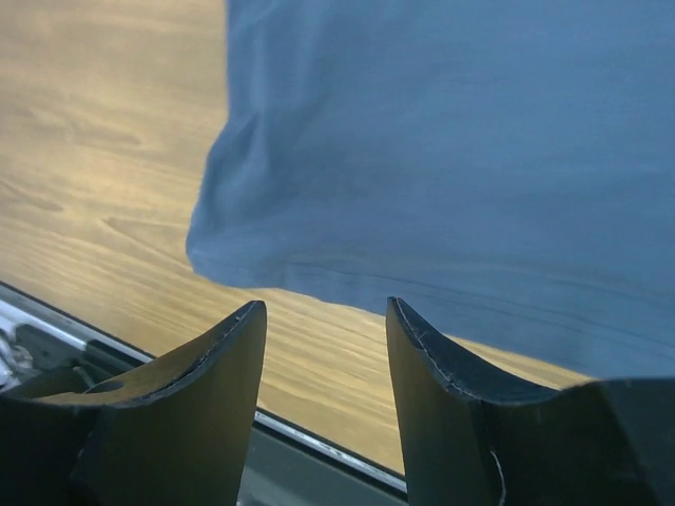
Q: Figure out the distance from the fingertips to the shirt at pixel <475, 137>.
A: 14.3 cm
